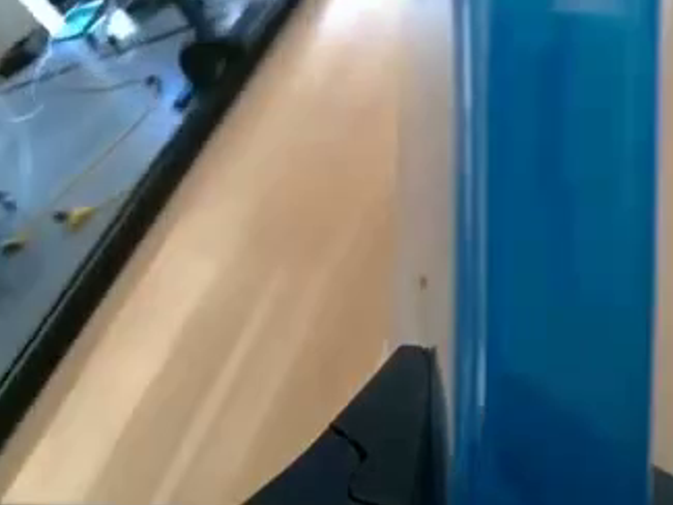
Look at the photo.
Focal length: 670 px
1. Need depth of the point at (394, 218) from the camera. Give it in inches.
about 13.9 inches
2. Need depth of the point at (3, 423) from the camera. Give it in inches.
about 16.2 inches
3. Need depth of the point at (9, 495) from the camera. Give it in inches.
about 14.5 inches
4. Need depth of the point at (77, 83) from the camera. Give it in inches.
about 156.6 inches
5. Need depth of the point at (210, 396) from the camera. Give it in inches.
about 13.2 inches
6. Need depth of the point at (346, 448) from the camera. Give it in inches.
about 2.7 inches
